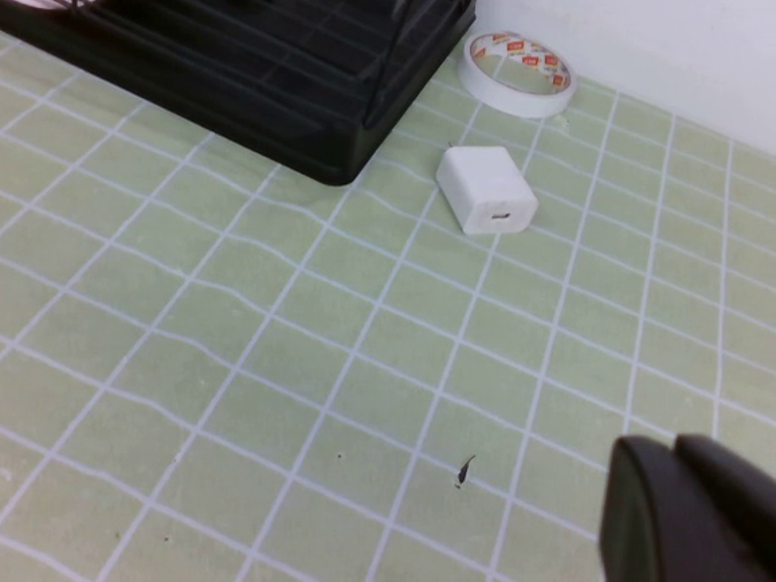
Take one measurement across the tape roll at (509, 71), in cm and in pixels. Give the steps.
True size ≈ 8.8 cm
Edge pixels: (464, 54), (570, 98)
Size in the image = √((570 - 464)² + (98 - 54)²) = 115 px
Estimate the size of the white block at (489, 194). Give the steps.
True size ≈ 6.2 cm
Edge pixels: (463, 147), (510, 232)
Size in the image = √((510 - 463)² + (232 - 147)²) = 97 px
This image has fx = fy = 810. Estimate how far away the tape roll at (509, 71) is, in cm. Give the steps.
Distance from the camera = focal length · true size / size in the image = 810 · 8.8 / 115 = 62.0 cm
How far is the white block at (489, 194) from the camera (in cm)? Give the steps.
Distance from the camera = focal length · true size / size in the image = 810 · 6.2 / 97 = 51.8 cm
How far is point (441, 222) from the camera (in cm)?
51.1
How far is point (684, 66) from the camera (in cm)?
67.2
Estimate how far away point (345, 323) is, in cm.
43.6
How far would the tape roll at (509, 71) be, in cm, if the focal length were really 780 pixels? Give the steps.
Distance from the camera = focal length · true size / size in the image = 780 · 8.8 / 115 = 59.7 cm
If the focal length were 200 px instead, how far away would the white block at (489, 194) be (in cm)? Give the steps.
Distance from the camera = focal length · true size / size in the image = 200 · 6.2 / 97 = 12.8 cm
